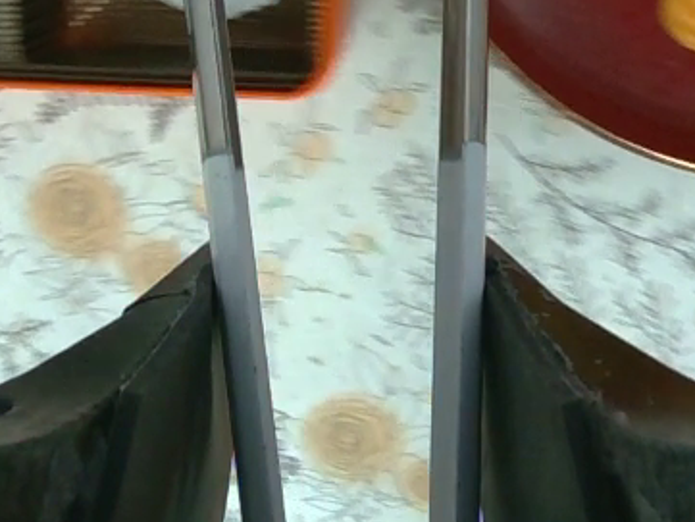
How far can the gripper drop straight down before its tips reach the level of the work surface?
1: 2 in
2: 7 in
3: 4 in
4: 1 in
2
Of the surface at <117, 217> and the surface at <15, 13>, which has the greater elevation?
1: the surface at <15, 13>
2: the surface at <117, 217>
1
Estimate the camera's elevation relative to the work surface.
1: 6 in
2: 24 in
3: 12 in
3
